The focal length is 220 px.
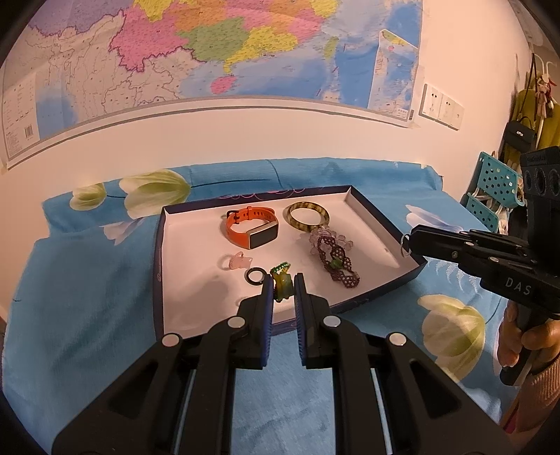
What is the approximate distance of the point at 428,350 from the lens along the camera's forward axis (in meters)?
0.161

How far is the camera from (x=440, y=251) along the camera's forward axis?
0.409 feet

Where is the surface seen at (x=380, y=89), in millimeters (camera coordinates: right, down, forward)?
(201, -276, 341)

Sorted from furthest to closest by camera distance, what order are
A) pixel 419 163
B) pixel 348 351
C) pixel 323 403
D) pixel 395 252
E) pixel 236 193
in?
pixel 419 163 > pixel 236 193 > pixel 395 252 > pixel 323 403 > pixel 348 351

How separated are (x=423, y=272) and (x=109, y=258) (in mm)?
422

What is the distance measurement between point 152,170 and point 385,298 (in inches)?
15.23

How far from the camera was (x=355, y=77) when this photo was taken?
1.030 feet

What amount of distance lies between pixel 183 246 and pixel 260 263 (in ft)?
0.317

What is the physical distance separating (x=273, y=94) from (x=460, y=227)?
0.444m

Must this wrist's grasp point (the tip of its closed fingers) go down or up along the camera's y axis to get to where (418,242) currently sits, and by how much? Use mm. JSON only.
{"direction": "up", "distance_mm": 22}

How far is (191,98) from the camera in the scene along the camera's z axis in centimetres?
26.1

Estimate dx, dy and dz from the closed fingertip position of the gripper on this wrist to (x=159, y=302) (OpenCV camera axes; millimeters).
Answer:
(-108, 33, 28)

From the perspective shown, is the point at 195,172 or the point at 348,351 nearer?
the point at 348,351

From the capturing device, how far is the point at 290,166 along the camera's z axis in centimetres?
37.2

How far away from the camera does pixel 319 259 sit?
0.831 ft

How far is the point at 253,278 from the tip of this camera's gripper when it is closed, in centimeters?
9.9

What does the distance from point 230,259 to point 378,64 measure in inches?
17.15

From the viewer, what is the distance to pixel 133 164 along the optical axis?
0.284 meters

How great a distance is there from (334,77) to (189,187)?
0.312m

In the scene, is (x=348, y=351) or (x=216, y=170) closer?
(x=348, y=351)

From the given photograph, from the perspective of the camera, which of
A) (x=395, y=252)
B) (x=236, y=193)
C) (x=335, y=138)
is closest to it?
(x=395, y=252)

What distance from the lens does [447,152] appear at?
1.720ft

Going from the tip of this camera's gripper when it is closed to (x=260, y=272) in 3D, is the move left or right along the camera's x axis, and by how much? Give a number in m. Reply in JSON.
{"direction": "left", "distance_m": 0.023}

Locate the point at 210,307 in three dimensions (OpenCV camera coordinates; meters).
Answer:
(-0.069, 0.078, 0.188)

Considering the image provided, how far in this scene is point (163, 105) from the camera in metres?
0.250

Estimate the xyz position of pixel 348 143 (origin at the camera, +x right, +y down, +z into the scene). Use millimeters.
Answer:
(134, -166, 402)

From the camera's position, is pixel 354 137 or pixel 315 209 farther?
pixel 354 137
